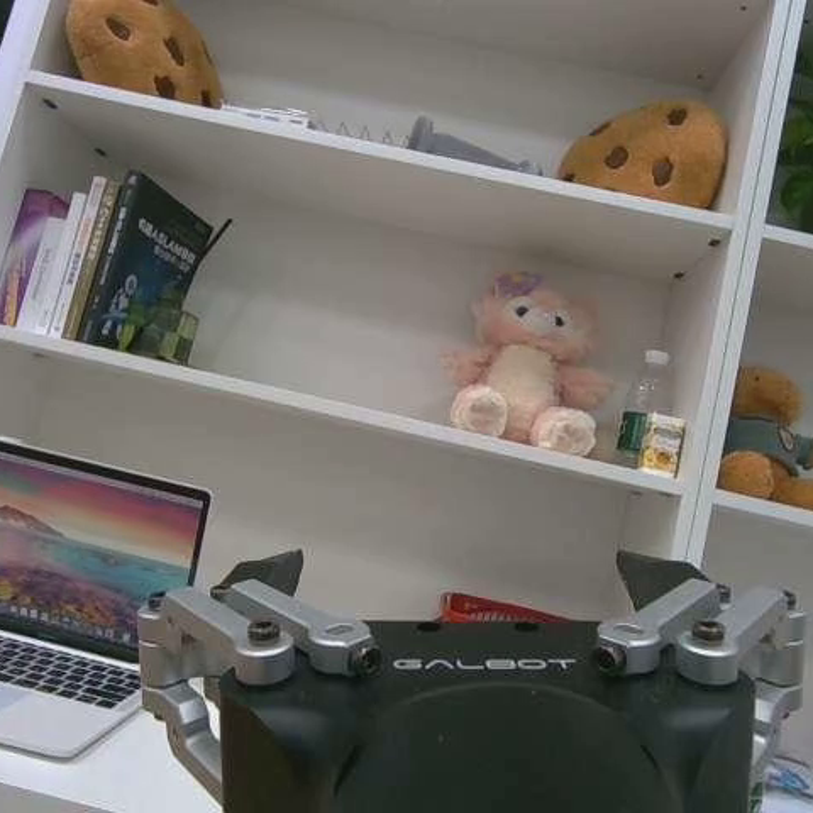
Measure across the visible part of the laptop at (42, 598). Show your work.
Real span ~ 28.3 cm
Endpoints: (6, 743), (78, 459)
Apparent span = sqrt((78 - 6)**2 + (743 - 459)**2) = 293 px
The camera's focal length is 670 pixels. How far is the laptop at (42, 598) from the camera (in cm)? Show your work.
Distance from the camera = focal length * real span / apparent span = 670 * 28.3 / 293 = 64.7 cm
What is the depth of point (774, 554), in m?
1.04
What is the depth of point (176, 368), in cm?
83.9
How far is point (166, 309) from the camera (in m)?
0.96
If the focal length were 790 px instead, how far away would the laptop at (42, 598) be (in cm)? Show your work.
Distance from the camera = focal length * real span / apparent span = 790 * 28.3 / 293 = 76.3 cm
